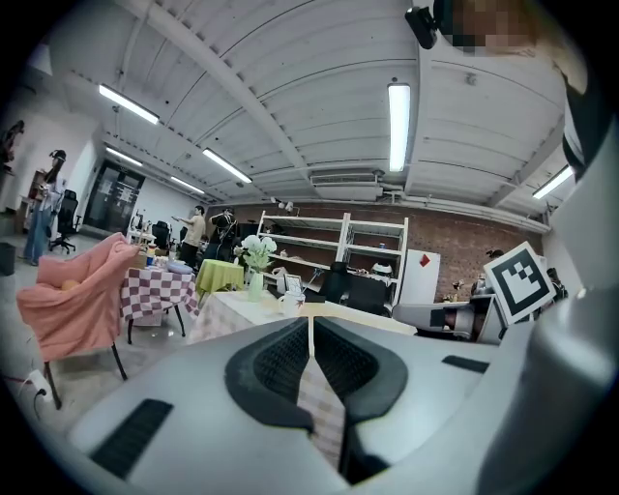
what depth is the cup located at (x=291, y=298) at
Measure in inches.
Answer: Depth: 19.4 inches.
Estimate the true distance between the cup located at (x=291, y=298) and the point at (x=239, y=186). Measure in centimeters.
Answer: They're about 370.2 centimeters apart.
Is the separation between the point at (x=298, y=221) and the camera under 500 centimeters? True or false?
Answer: True.
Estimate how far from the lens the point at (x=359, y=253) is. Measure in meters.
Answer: 2.764 meters.
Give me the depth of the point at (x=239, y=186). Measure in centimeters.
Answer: About 331.9 centimeters.
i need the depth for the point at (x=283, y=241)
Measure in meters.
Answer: That's 3.358 meters.
